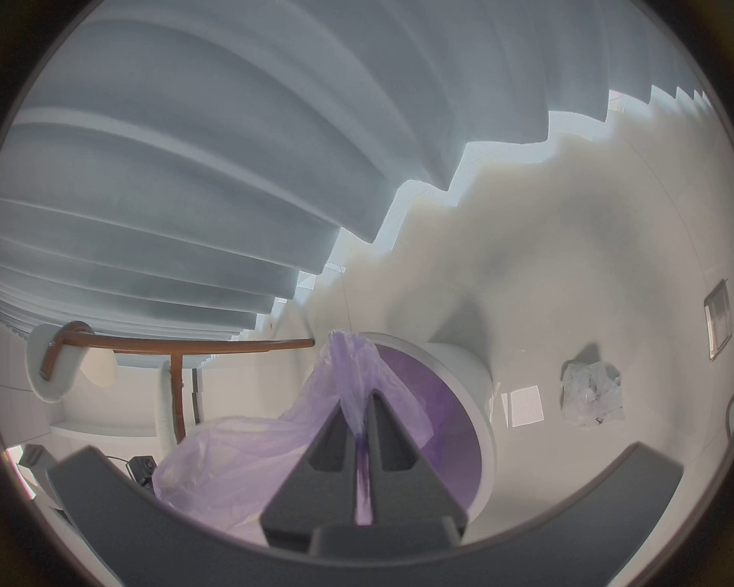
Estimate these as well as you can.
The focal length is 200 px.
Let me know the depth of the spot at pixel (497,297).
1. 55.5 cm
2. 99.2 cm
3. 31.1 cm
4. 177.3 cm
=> 3. 31.1 cm
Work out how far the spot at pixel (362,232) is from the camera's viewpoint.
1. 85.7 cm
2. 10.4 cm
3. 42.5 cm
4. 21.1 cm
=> 3. 42.5 cm
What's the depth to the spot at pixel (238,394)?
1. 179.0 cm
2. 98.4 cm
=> 2. 98.4 cm
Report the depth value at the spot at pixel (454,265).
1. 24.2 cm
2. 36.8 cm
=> 2. 36.8 cm
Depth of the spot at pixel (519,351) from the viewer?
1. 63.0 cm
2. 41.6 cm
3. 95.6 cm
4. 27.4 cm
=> 4. 27.4 cm
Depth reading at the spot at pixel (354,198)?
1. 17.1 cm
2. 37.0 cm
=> 2. 37.0 cm
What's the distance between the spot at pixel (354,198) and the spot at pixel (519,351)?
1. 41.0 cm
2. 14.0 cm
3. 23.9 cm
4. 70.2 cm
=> 1. 41.0 cm
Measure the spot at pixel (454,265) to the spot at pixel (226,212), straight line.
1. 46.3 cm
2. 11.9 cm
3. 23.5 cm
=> 1. 46.3 cm
